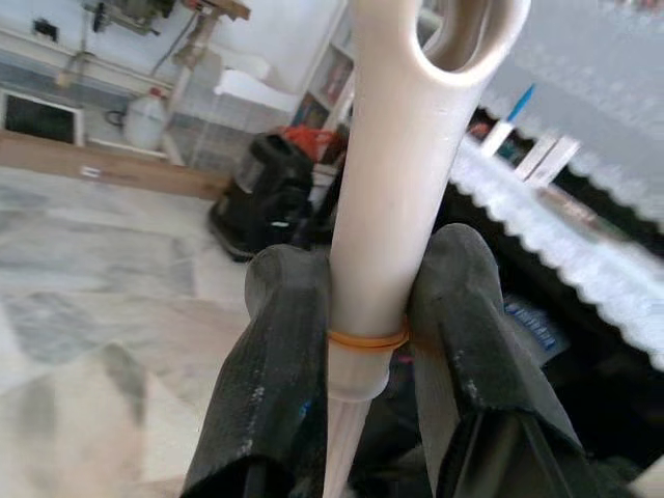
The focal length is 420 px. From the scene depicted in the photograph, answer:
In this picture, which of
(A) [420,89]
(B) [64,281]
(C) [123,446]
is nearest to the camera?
(A) [420,89]

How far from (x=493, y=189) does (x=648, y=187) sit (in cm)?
38.9

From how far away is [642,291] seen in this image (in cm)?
86.9

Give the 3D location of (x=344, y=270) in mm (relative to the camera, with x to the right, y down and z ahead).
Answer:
(2, 5, 88)

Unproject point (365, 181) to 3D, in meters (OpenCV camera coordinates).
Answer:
(0.006, -0.013, 0.083)

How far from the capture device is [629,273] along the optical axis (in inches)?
34.99

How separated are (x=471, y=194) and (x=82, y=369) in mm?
1055

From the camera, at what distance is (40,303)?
0.996m

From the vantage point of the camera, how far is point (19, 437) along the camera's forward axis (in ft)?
2.644

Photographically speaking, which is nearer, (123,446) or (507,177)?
(123,446)

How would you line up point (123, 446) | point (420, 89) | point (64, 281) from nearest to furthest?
point (420, 89) → point (123, 446) → point (64, 281)

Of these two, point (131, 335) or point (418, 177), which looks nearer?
point (418, 177)

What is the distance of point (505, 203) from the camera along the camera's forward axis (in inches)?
43.84

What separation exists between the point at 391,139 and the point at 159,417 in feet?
3.354

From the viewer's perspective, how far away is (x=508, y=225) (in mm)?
1105

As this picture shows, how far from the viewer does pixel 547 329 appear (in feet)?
3.346

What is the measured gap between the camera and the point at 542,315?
104.4 cm

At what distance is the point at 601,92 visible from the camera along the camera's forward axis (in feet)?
3.869

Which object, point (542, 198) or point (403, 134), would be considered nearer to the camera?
point (403, 134)

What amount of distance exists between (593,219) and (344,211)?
106.0cm

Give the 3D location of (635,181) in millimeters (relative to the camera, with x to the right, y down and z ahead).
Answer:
(795, -174, 1119)

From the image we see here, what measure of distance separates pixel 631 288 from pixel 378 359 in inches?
39.06

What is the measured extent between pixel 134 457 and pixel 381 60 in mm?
1003
